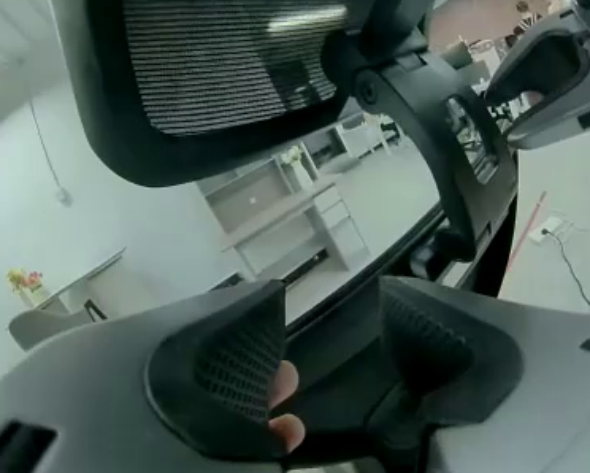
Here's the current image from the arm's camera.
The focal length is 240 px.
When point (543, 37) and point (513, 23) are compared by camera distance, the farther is point (513, 23).
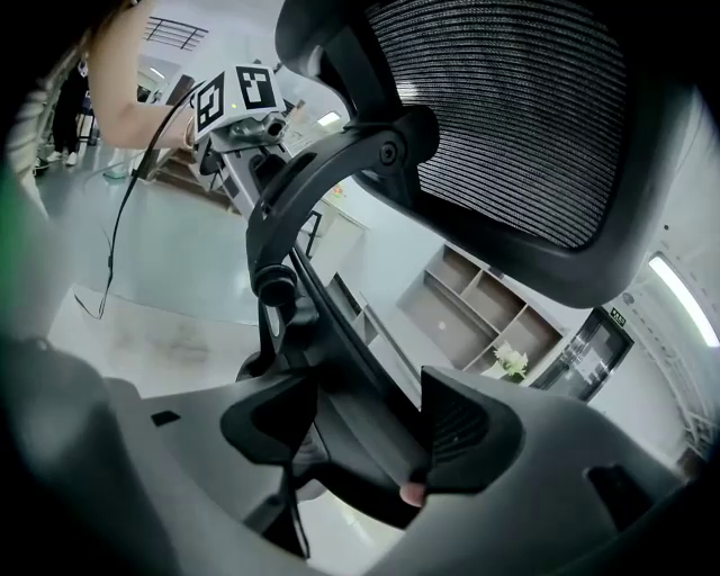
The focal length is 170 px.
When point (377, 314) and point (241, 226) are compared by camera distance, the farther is point (241, 226).
